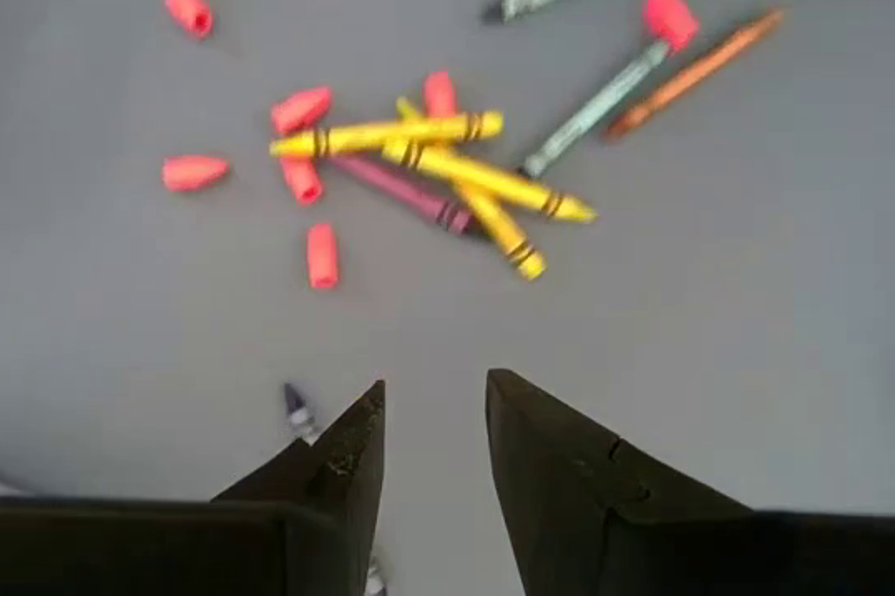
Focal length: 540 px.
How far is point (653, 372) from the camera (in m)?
0.224
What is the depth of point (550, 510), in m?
0.073
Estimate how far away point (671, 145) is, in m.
0.228
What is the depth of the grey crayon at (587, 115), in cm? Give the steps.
True span ≈ 8.2 cm
Edge pixels: (524, 175), (666, 42)
Apparent span = √((666 - 524)² + (175 - 42)²) = 195 px
Depth = focal length × true span / apparent span = 540 × 8.2 / 195 = 22.7 cm
